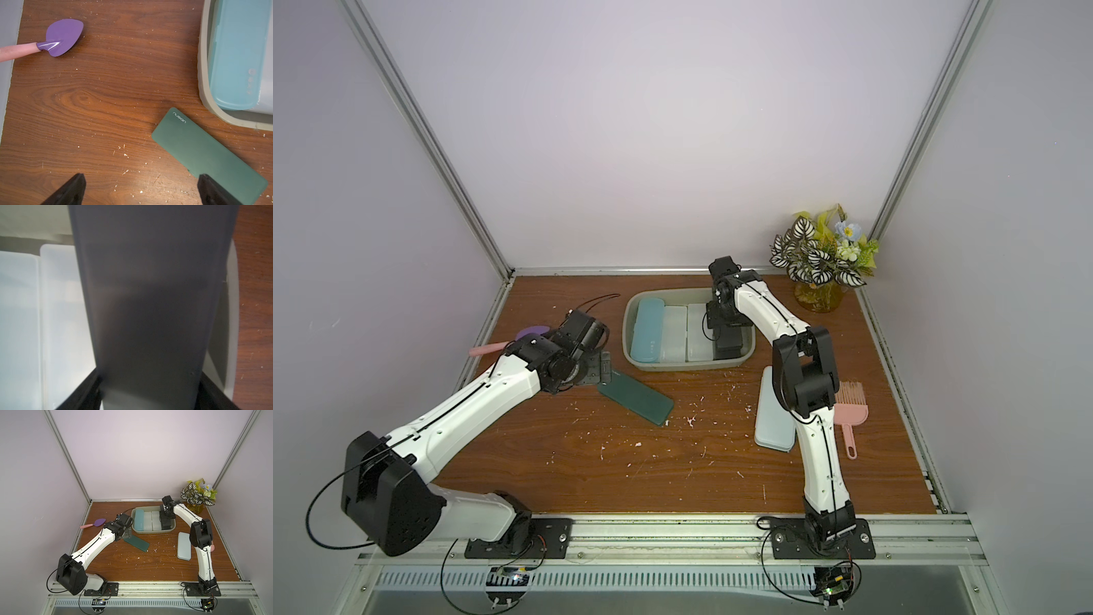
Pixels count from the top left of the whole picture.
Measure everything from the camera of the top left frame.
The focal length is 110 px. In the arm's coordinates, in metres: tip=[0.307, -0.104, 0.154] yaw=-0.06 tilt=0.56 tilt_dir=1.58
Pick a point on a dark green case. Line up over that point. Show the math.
Dark green case: at (207, 154)
Where the gripper would land: (144, 141)
Offset right in the picture ≈ 0.112 m
Offset up in the picture ≈ -0.015 m
Picture right, in the arm's axes = (cos(yaw), sin(yaw)) = (cos(-0.06), sin(-0.06)) = (0.998, -0.060)
Picture up, in the arm's axes = (-sin(yaw), cos(yaw)) = (0.060, 0.998)
Move = offset right · picture right + offset up · picture up = 0.112 · (0.998, -0.060) + (-0.015) · (0.060, 0.998) = (0.111, -0.022) m
New position = tip + move = (0.307, -0.104) + (0.111, -0.022) = (0.418, -0.126) m
Distance to move = √(0.111² + (-0.022)²) = 0.113 m
Lined up before moving (within 0.02 m)? 0.113 ≥ 0.02, so no
